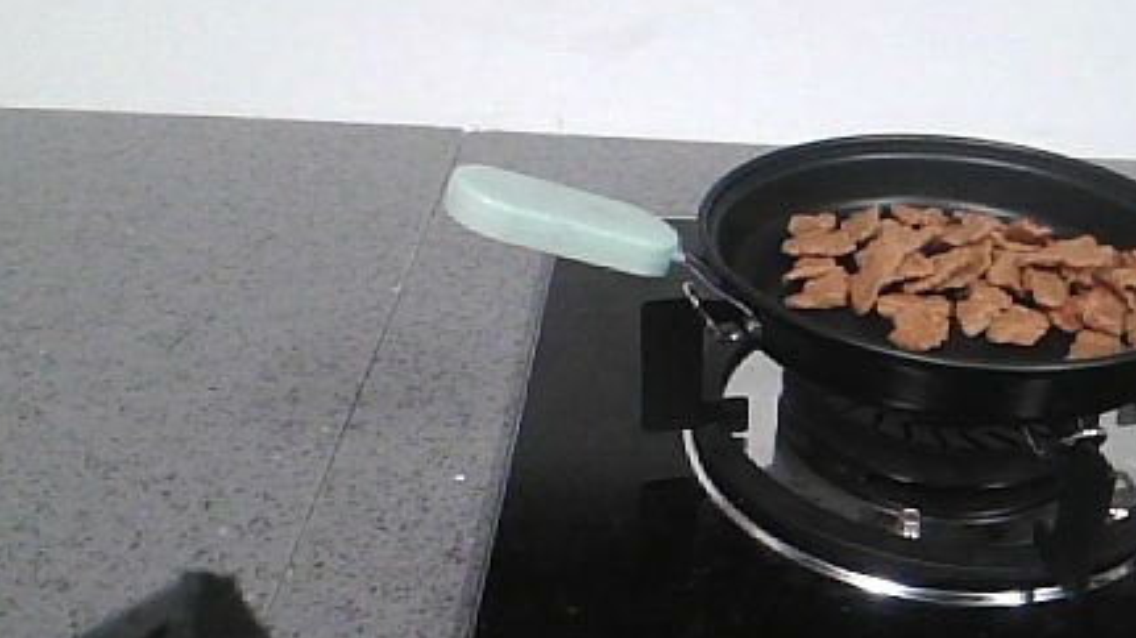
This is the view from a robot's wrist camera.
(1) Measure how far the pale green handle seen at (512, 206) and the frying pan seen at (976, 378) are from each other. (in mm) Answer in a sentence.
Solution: Taking depth into account, the pale green handle seen at (512, 206) and the frying pan seen at (976, 378) are 131 millimeters apart.
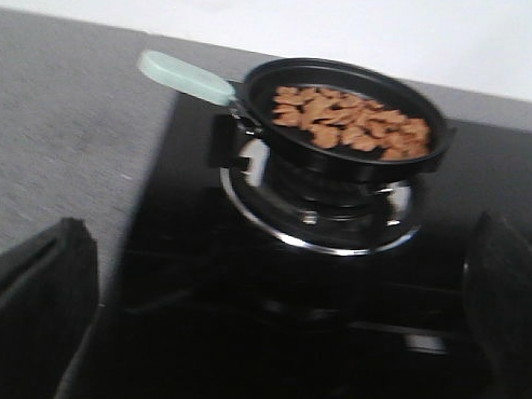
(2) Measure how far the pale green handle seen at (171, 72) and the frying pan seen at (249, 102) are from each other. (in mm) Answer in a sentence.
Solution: Taking depth into account, the pale green handle seen at (171, 72) and the frying pan seen at (249, 102) are 67 millimeters apart.
